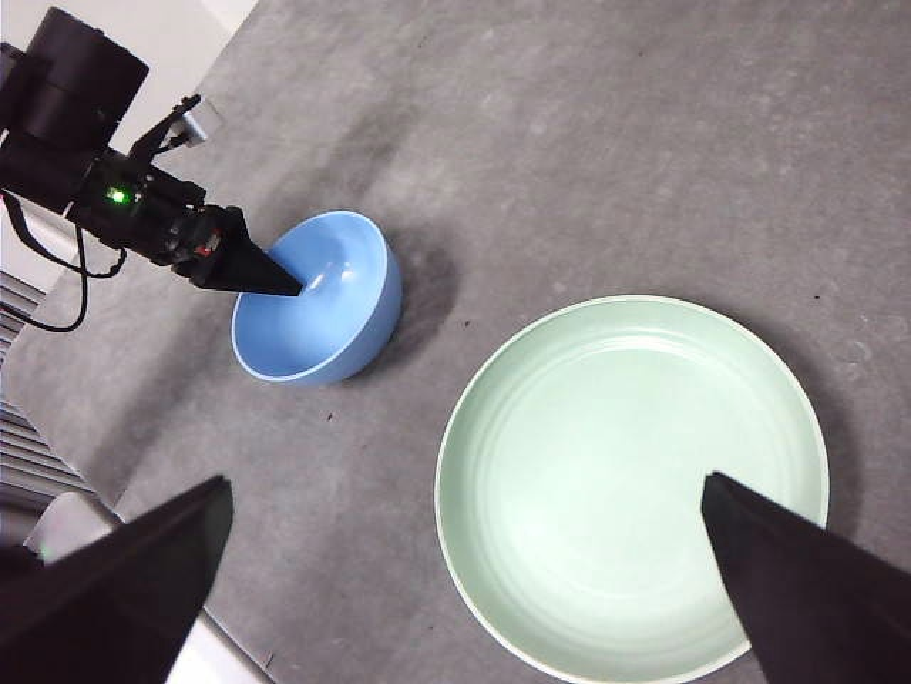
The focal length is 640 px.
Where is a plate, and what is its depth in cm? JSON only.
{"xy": [627, 478], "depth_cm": 34.3}
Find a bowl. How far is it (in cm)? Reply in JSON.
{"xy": [320, 299], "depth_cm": 50.2}
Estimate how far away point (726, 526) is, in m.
0.111
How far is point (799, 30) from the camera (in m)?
0.419
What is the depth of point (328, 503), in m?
0.428
